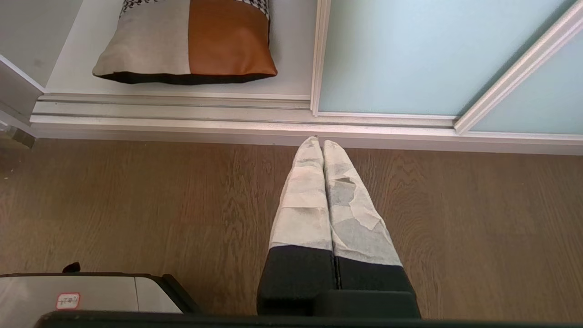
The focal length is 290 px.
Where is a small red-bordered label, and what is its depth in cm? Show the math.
Location: (67, 299)
Edge pixels: (57, 301), (79, 301)
Size in the image = 79 - 57 = 22 px
True size: about 3.3 cm
Depth = focal length * true size / size in the image = 290 * 3.3 / 22 = 43.5 cm
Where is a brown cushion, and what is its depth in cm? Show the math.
Location: (187, 41)
Edge pixels: (110, 42), (268, 42)
Size in the image = 268 - 110 = 158 px
True size: about 36.4 cm
Depth = focal length * true size / size in the image = 290 * 36.4 / 158 = 66.8 cm
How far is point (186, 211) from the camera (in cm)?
73.4
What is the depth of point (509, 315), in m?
0.667
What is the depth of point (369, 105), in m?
0.698
